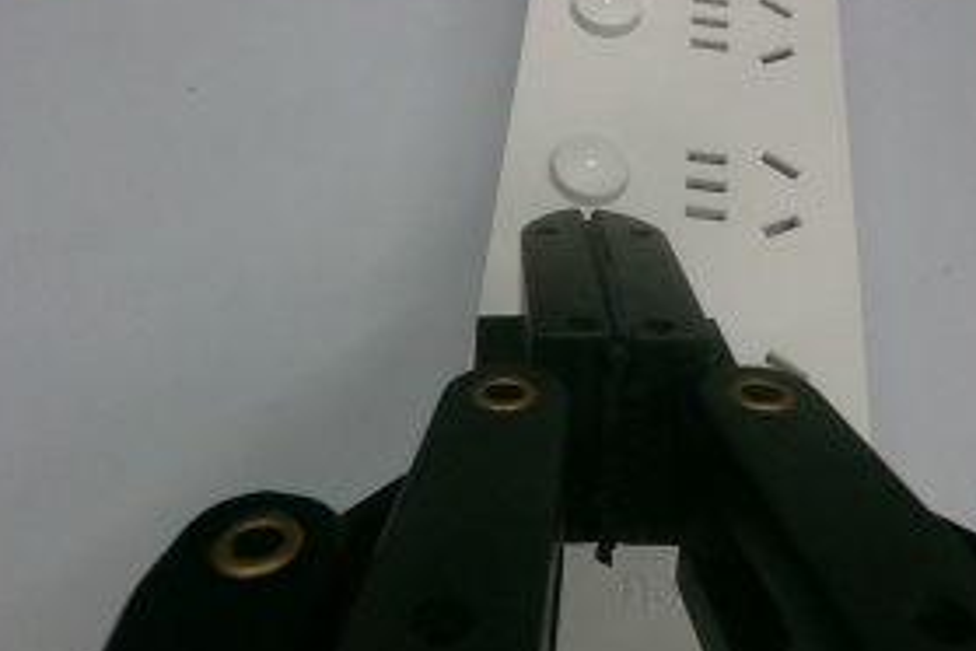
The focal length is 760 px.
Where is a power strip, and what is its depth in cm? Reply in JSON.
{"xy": [683, 85], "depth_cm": 15.4}
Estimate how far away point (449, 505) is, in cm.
6.2
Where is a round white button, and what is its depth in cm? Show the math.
Position in the image: (589, 166)
Edges: (550, 169), (627, 169)
Size in pixels = 627 − 550 = 77 px
Physical size ≈ 1.5 cm
Depth = focal length × physical size / size in pixels = 760 × 1.5 / 77 = 14.8 cm
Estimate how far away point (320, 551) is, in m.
0.06
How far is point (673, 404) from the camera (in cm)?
8.4
